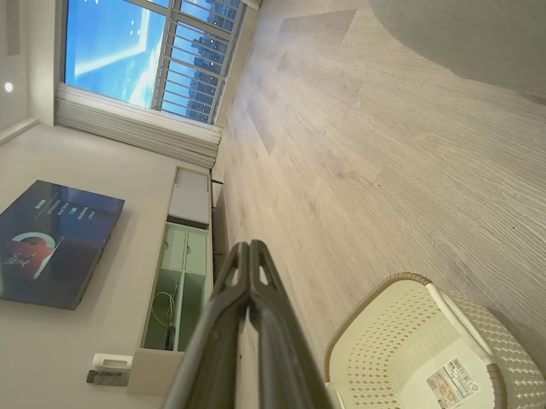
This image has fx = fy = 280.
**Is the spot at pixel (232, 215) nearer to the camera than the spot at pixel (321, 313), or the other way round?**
The spot at pixel (321, 313)

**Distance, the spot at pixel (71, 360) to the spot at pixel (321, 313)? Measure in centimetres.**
136 cm

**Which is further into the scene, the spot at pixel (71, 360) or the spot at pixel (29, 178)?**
The spot at pixel (29, 178)

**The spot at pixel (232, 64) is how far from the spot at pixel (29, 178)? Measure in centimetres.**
265 cm

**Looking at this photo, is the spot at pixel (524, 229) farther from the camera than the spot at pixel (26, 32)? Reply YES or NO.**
NO

